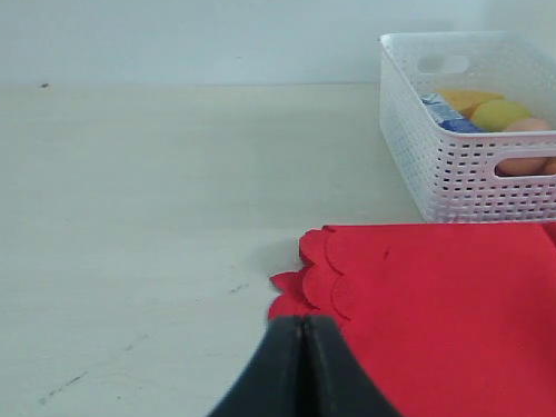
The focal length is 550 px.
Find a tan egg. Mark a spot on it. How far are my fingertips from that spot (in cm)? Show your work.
Where the fingertips would meet: pixel (308, 356), depth: about 12.0 cm
Tan egg: pixel (510, 167), depth: about 40.1 cm
Forward = object depth - fingertip depth = 40.1 - 12.0 = 28.1 cm
Right of the fingertips: about 15.2 cm
Down from the fingertips: about -6.3 cm
Total distance = sqrt(forward^2 + right^2 + down^2) = sqrt(28.1^2 + 15.2^2 + (-6.3)^2) = 32.6 cm
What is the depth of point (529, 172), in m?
0.408
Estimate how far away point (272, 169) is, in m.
0.504
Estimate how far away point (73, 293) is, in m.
0.372
